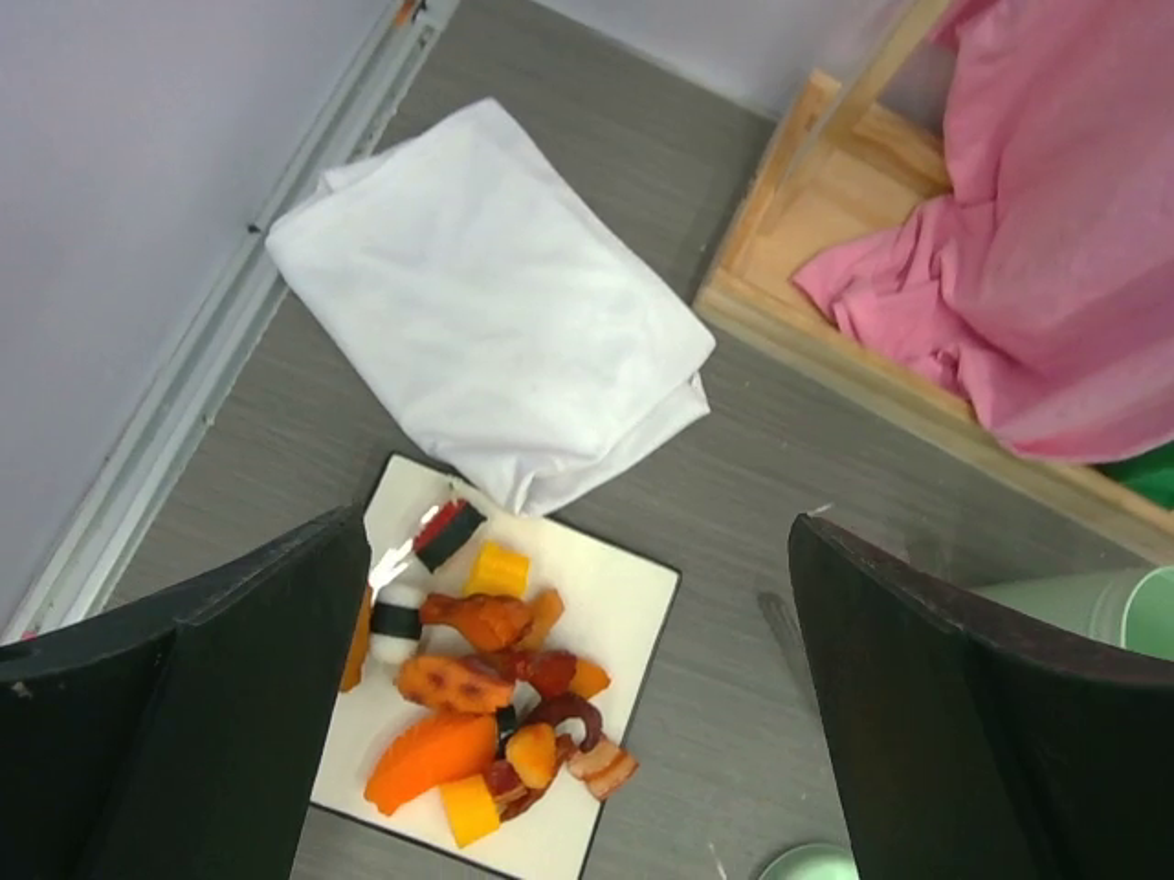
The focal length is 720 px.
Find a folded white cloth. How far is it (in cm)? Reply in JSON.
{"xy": [488, 303], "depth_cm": 52.8}
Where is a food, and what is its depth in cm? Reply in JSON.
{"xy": [483, 692], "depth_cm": 41.7}
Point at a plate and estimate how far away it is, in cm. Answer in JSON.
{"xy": [620, 594], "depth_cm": 48.6}
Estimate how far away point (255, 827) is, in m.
0.099
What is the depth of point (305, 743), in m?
0.117
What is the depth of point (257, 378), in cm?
49.4
